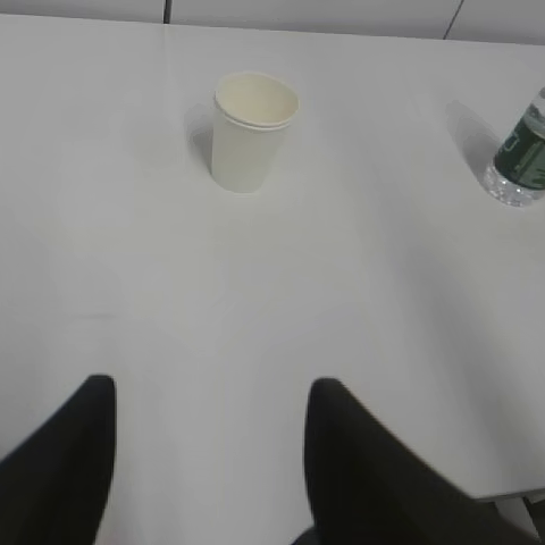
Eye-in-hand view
| breadth of the paper cup | 58 millimetres. |
| longest side of the paper cup | 99 millimetres. |
| sensor-to-green label distance | 503 millimetres. |
